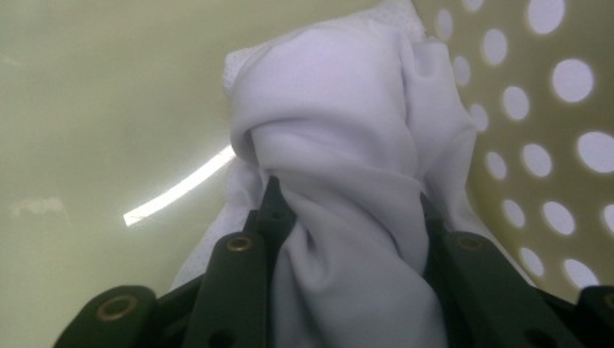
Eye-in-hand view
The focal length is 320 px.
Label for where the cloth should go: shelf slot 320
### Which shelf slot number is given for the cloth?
Slot 320

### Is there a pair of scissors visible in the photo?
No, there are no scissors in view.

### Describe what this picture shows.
A dark gripper is at a bunched-up white cloth against a shiny yellowish-green surface, with a panel of round holes on the right.

### Where along the depth axis is the white cloth seen at x=348, y=145, counting from the camera? A rough figure will do.
3 inches

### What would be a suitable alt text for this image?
Crumpled white fabric between dark gripper fingers beside a perforated yellowish-green panel.

